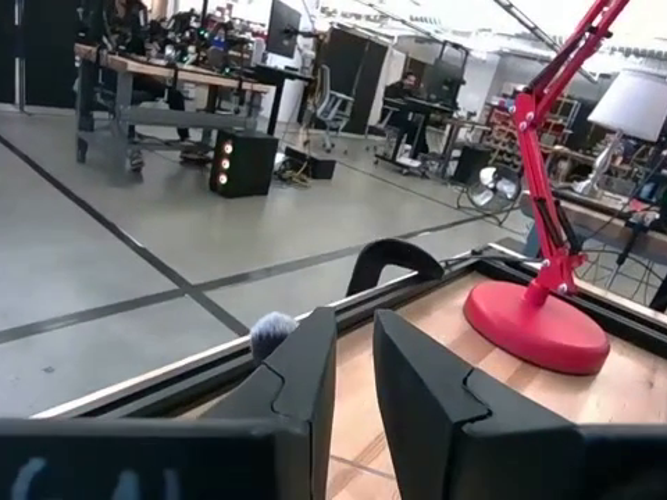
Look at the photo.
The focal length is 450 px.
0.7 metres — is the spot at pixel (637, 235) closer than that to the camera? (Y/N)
N
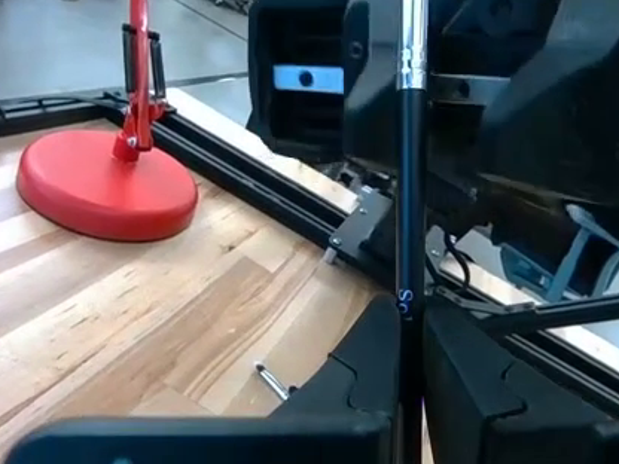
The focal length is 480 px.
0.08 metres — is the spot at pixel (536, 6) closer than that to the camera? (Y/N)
N
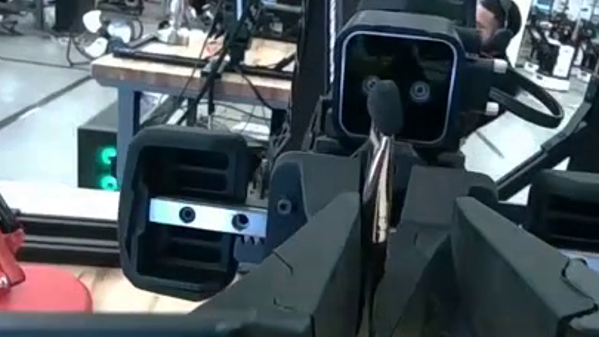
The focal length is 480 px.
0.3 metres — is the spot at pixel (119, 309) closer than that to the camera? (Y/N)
N
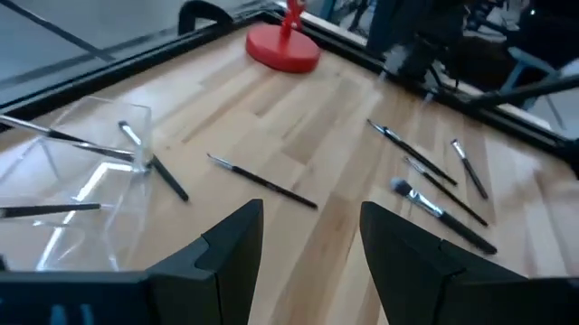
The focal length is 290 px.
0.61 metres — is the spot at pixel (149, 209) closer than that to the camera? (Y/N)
Y
